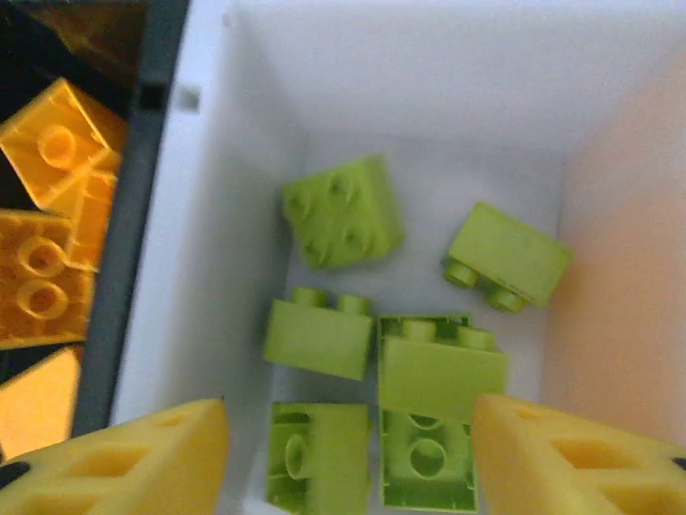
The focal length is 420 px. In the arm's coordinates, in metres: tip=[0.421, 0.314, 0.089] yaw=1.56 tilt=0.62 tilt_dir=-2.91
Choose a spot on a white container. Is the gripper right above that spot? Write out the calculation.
White container: pixel (237, 237)
Going straight down, the gripper lands at: (378, 380)
Error right in the picture ≈ -0.035 m
Error up in the picture ≈ 0.047 m
Picture right, in the arm's axes = (cos(yaw), sin(yaw)) = (cos(1.56), sin(1.56)) = (0.011, 1.000)
Picture up, in the arm's axes = (-sin(yaw), cos(yaw)) = (-1.000, 0.011)
Move = error right × picture right + error up × picture up = -0.035 × (0.011, 1.000) + 0.047 × (-1.000, 0.011) = (-0.047, -0.034) m
New position = tip + move = (0.421, 0.314) + (-0.047, -0.034) = (0.374, 0.280) m
Distance to move = √((-0.047)² + (-0.034)²) = 0.058 m
Lined up (within 0.02 m)? 0.058 ≥ 0.02, so no
